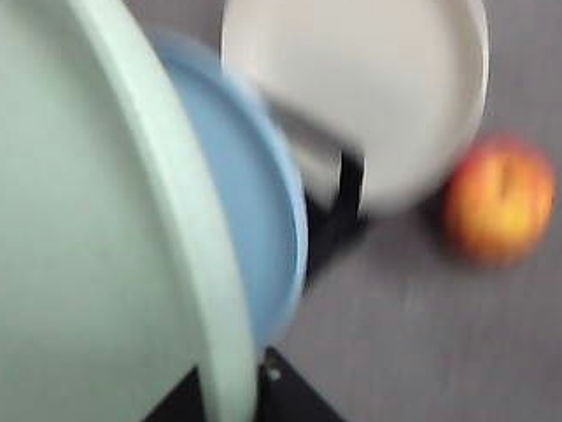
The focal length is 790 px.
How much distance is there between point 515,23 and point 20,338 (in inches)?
23.23

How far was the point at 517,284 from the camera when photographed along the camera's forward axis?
526mm

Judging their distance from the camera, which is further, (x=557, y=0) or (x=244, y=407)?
(x=557, y=0)

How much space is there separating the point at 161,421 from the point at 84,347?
0.062 metres

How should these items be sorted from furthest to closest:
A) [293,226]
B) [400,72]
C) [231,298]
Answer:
[400,72], [293,226], [231,298]

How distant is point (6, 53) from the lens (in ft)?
0.524

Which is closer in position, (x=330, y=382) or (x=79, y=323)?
(x=79, y=323)

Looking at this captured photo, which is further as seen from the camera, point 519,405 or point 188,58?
point 519,405

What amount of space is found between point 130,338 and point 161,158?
0.202ft

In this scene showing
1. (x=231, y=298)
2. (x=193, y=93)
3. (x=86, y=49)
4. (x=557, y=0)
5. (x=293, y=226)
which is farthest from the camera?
(x=557, y=0)

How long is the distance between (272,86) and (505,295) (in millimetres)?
212

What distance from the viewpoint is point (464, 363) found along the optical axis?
0.495 metres

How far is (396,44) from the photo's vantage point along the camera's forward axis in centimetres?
51.2

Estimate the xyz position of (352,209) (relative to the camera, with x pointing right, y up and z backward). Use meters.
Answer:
(0.047, 0.001, -0.526)

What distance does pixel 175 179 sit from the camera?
9.8cm

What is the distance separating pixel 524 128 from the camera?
23.86 inches

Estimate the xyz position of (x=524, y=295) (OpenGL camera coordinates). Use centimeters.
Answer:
(15.6, -5.4, -52.1)

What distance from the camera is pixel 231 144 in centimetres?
41.7

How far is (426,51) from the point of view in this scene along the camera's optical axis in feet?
1.639

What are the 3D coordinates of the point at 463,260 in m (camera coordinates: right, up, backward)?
(0.122, -0.033, -0.539)

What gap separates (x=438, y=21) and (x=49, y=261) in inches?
14.87

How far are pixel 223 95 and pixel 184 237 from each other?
0.304 meters

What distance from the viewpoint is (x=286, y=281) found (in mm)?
404
